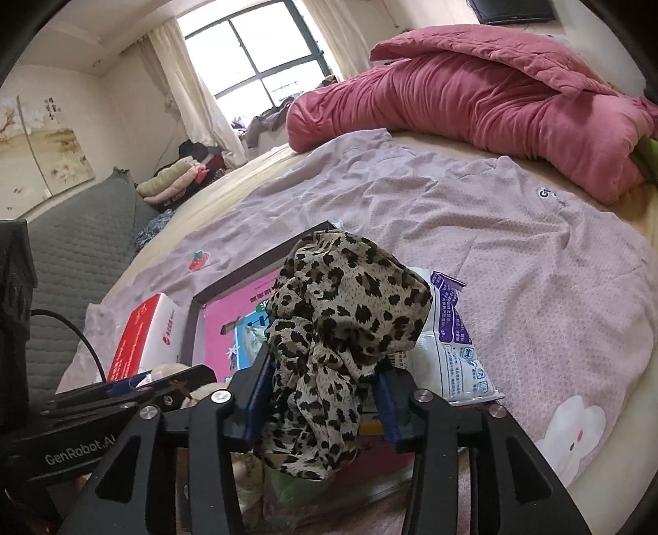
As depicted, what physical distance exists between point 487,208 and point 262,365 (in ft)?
0.959

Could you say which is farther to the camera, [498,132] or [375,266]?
[498,132]

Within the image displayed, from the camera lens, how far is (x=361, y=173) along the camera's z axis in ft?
1.590

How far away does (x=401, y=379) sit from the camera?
86 millimetres

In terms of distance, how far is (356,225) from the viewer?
0.341m

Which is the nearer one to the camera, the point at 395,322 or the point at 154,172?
the point at 395,322

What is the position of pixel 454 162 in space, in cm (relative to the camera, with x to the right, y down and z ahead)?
(23.5, -21.6, 38.2)

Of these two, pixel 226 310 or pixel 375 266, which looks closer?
pixel 375 266

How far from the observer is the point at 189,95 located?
185.0 centimetres

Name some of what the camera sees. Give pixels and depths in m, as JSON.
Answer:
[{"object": "leopard-print fabric scarf", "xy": [345, 321], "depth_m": 0.088}, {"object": "white-and-purple plastic pouch", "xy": [448, 341], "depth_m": 0.118}]

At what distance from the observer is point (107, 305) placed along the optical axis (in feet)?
2.001

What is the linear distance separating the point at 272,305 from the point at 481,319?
153mm

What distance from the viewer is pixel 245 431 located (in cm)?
6.3

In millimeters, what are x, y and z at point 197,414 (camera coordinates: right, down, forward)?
(-39, 41, 63)

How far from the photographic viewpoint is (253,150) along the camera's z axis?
8.220 ft

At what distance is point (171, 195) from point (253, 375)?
79.62 inches

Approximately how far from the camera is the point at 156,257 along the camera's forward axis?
0.778 meters
